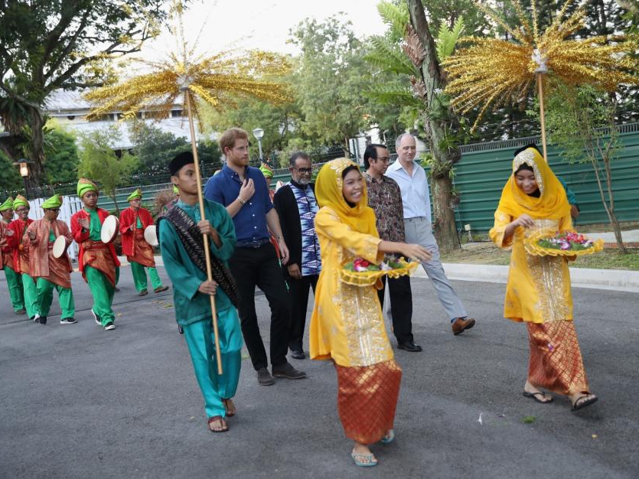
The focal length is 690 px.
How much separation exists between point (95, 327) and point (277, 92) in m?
5.78

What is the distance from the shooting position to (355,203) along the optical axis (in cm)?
446

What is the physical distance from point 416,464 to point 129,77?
3.40 m

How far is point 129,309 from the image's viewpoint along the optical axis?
11.3 meters

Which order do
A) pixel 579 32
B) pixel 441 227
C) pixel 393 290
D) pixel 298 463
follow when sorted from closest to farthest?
pixel 298 463 → pixel 393 290 → pixel 441 227 → pixel 579 32

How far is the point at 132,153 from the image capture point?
47.5 m

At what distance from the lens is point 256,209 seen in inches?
240

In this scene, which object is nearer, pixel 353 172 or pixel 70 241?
pixel 353 172

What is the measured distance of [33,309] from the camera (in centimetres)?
1104

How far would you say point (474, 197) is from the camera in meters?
17.4

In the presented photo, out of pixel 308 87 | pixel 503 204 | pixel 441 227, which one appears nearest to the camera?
pixel 503 204

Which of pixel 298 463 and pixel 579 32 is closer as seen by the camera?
pixel 298 463

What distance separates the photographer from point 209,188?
19.7ft

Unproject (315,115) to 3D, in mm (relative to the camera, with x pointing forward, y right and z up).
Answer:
(40313, -226, 7248)

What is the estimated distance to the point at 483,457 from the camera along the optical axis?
4.09m

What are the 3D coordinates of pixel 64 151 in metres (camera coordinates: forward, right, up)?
(53.44, -19.90, 6.90)

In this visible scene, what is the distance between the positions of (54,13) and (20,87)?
2948mm

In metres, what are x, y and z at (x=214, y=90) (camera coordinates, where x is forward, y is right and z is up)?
(5.38, -0.82, 1.17)

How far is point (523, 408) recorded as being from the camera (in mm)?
4851

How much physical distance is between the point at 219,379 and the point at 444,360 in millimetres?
2232

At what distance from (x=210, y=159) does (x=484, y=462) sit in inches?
1600

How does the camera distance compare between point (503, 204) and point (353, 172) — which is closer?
point (353, 172)

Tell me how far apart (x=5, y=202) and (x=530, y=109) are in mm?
11106
